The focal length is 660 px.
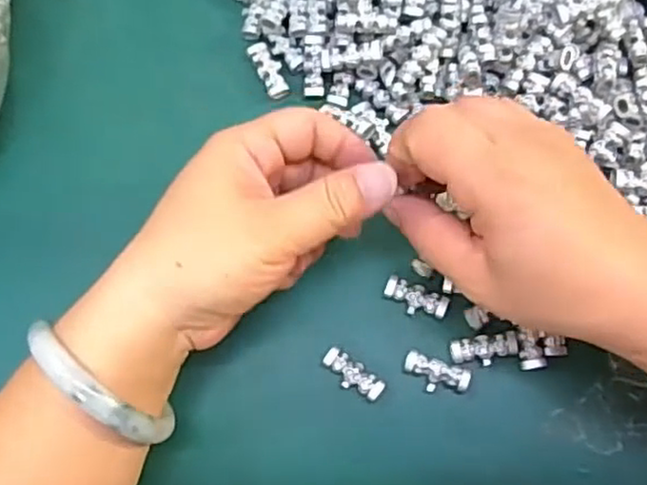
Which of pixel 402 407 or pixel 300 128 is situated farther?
pixel 402 407

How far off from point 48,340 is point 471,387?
7.20 inches

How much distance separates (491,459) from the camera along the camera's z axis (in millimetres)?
298

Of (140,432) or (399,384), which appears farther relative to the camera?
(399,384)

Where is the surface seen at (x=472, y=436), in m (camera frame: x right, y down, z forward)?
(0.068, 0.088, 0.299)

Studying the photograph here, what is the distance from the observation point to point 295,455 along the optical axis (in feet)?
0.976

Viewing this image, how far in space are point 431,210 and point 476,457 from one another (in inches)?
4.61

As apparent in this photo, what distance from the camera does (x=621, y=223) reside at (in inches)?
9.31

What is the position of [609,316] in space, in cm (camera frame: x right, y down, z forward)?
(10.2, 2.6, 23.4)

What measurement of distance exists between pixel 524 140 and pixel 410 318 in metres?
0.104

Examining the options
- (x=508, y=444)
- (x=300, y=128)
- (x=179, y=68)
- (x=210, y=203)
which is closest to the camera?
(x=210, y=203)

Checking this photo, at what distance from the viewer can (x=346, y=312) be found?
30.8cm

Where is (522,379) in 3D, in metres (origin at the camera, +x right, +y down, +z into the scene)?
(0.092, 0.063, 0.304)

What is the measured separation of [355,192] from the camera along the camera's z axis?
0.817 ft

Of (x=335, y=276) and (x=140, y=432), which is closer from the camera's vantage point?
(x=140, y=432)

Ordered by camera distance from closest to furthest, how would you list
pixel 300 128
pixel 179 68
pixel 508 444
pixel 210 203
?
pixel 210 203
pixel 300 128
pixel 508 444
pixel 179 68

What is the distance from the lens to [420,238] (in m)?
0.267

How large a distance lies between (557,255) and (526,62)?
0.428 feet

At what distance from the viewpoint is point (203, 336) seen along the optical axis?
0.262 metres

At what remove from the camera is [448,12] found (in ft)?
1.071

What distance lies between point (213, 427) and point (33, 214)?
14.0 centimetres

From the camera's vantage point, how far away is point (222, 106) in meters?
0.339

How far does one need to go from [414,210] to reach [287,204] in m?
0.057
